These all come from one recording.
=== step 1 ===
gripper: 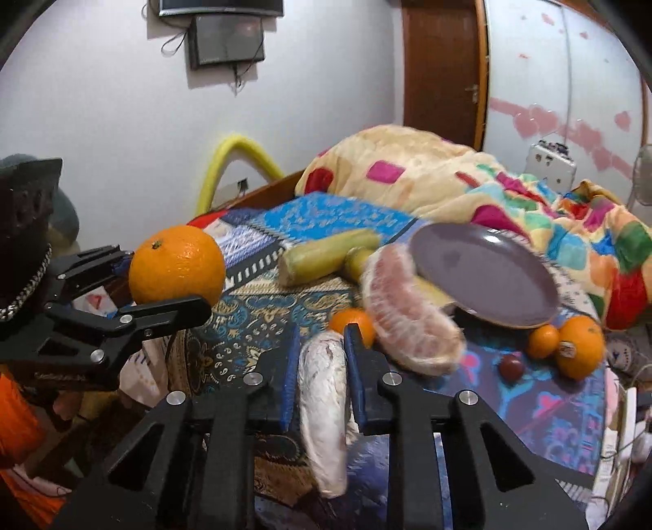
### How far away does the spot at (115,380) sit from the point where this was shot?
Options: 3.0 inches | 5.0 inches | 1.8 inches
3.0 inches

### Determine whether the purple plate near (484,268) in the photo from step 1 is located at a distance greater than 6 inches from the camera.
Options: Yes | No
Yes

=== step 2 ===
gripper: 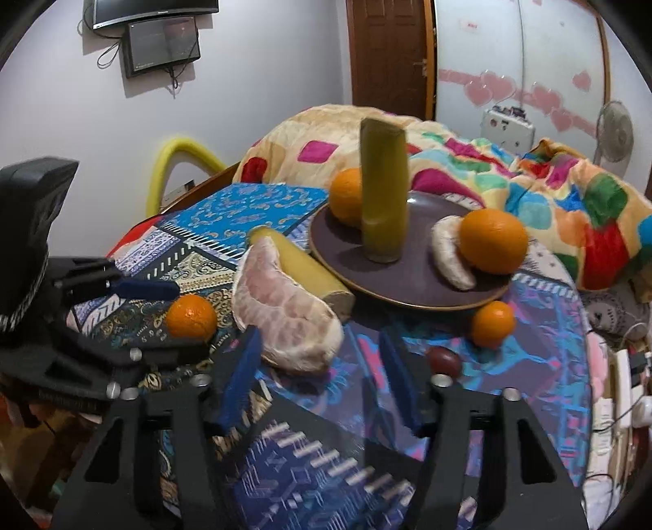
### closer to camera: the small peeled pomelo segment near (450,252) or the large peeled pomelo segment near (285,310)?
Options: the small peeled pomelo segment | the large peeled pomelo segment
the large peeled pomelo segment

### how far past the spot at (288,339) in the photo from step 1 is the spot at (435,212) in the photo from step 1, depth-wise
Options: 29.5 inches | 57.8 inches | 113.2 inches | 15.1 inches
15.1 inches

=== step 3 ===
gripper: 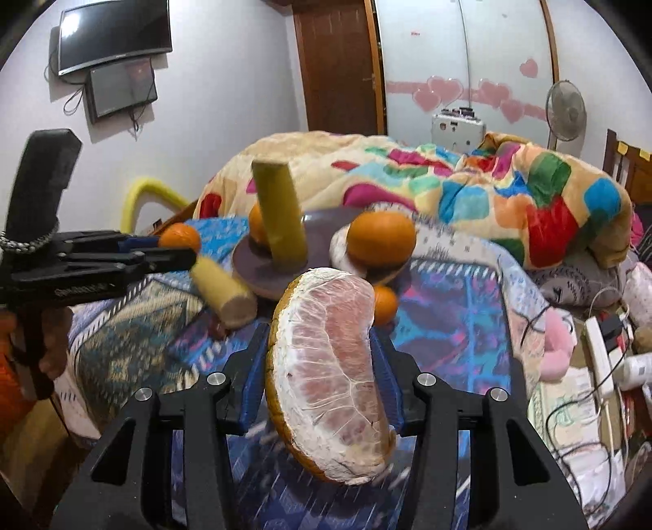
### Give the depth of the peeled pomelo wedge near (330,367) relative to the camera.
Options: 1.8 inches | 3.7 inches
3.7 inches

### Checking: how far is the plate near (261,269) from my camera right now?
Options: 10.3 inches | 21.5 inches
10.3 inches

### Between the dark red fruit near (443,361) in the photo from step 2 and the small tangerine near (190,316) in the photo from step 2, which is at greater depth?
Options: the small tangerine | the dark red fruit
the small tangerine

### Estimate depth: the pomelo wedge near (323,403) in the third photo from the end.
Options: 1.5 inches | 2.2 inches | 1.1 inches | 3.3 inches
3.3 inches

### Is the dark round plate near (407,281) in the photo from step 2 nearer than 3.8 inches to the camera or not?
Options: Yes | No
No

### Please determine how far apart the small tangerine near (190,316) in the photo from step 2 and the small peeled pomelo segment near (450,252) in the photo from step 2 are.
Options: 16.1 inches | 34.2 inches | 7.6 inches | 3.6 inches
7.6 inches

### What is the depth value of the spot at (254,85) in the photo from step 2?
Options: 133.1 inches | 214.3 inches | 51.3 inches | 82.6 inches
51.3 inches

